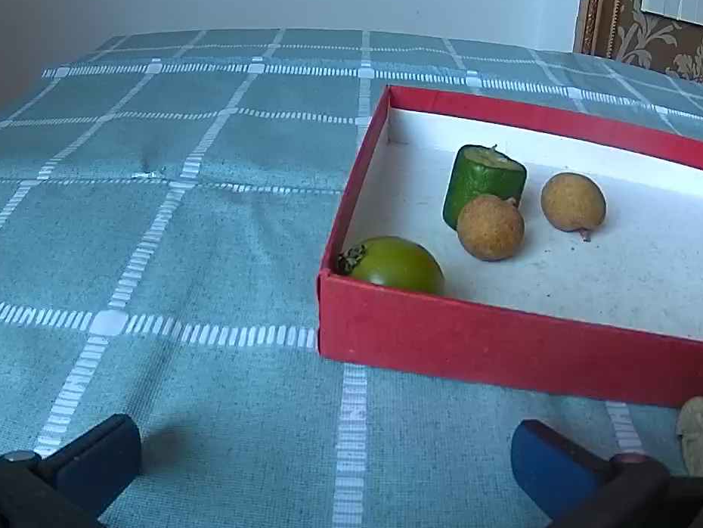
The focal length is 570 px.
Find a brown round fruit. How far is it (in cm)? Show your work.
Pixel: (487, 222)
Edges: (456, 227), (524, 227)
Apparent size = 524 - 456 = 68 px
Actual size ≈ 2.7 cm
Distance from the camera = focal length * actual size / apparent size = 570 * 2.7 / 68 = 22.6 cm
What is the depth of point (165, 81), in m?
0.422
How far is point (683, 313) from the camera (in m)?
0.203
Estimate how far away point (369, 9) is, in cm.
75.4
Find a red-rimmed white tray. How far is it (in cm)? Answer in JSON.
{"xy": [580, 331], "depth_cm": 14.9}
